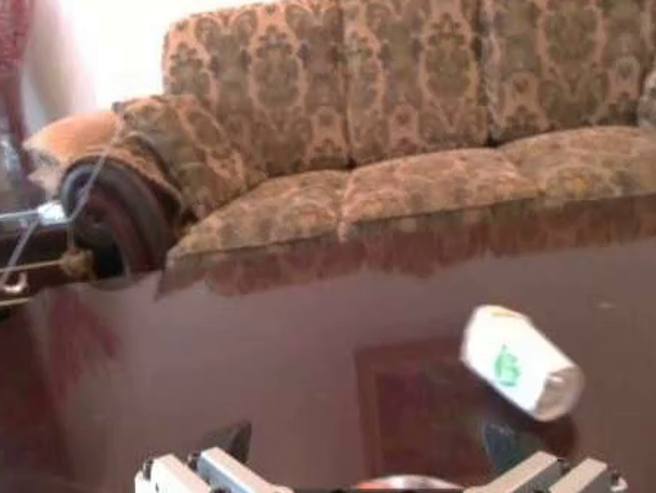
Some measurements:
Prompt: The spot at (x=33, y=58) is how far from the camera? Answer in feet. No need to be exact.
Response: Around 8 feet.

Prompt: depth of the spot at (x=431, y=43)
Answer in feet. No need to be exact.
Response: Around 6 feet.

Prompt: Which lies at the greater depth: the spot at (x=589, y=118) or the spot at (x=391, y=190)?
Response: The spot at (x=589, y=118).

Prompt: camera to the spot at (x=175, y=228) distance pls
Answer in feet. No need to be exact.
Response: Around 5 feet.

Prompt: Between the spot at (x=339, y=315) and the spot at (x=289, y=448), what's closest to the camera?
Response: The spot at (x=289, y=448).

